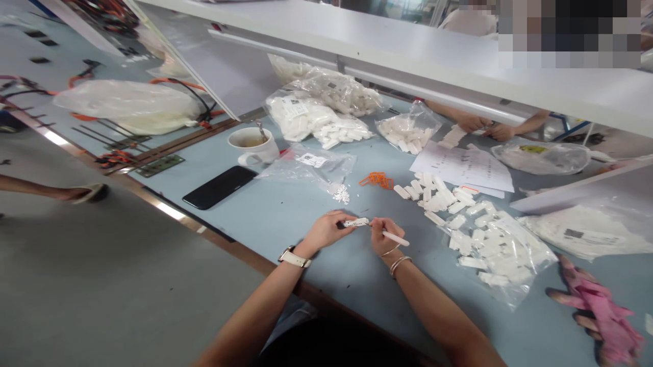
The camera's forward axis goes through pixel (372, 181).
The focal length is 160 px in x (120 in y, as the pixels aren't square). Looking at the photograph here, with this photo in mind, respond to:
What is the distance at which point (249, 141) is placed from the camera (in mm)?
451

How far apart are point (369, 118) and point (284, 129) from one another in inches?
13.76

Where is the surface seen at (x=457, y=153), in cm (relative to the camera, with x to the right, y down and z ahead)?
(31.4, -13.6, 59.7)

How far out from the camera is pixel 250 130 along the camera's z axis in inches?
17.16

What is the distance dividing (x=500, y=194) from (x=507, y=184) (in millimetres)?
43

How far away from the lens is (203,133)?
0.559m

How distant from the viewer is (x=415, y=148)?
0.562 m

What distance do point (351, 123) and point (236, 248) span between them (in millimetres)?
544

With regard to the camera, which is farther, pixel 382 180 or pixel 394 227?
pixel 382 180

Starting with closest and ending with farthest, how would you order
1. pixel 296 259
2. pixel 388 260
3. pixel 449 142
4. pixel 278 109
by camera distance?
pixel 296 259, pixel 388 260, pixel 278 109, pixel 449 142

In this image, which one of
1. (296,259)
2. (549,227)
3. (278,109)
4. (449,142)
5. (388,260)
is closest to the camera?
(296,259)

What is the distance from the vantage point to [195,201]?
0.407 meters

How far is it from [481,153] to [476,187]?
18.8cm

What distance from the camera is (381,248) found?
31.9cm

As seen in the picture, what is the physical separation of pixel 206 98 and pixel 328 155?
0.596m

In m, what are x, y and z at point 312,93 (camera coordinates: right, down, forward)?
(-0.208, -0.398, 0.555)

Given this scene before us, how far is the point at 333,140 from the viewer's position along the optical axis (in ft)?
1.757

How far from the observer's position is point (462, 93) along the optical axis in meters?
0.196

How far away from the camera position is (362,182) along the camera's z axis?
0.480 meters

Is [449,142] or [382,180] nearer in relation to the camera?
[382,180]

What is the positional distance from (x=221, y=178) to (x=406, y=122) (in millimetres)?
627

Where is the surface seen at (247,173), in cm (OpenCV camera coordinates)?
(-35.4, -2.9, 45.4)

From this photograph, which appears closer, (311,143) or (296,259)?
(296,259)
